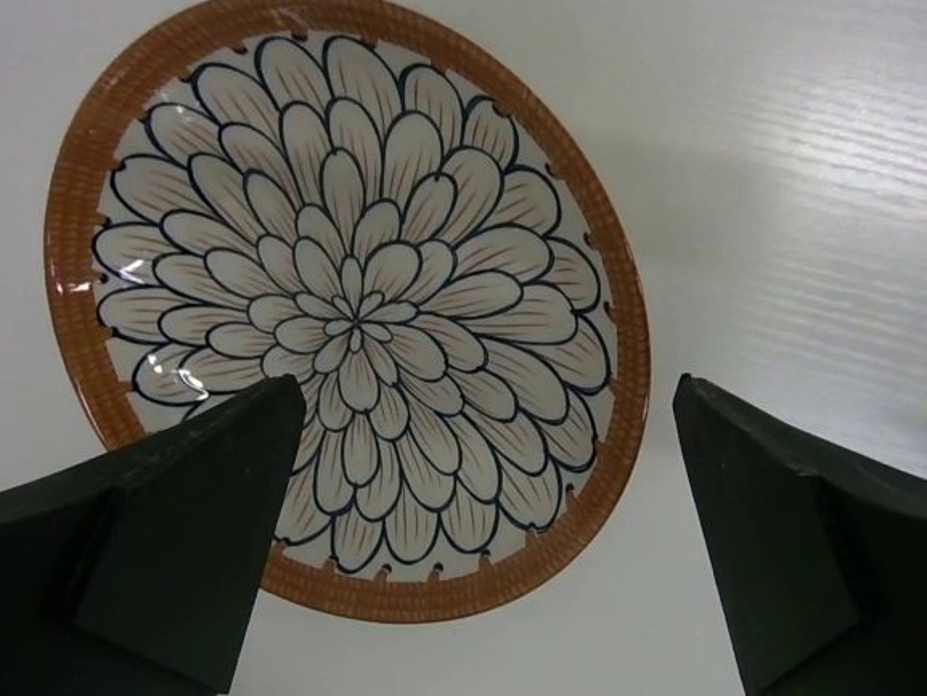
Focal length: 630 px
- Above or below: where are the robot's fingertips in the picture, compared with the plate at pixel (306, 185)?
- The robot's fingertips appear below the plate at pixel (306, 185) in the picture.
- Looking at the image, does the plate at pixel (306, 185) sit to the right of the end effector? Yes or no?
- no
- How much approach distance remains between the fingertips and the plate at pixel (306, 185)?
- The forward offset of the plate at pixel (306, 185) from the gripper's fingertips along the approach axis is 8.4 cm.
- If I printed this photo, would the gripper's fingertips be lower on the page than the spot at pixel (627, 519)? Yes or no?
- No.
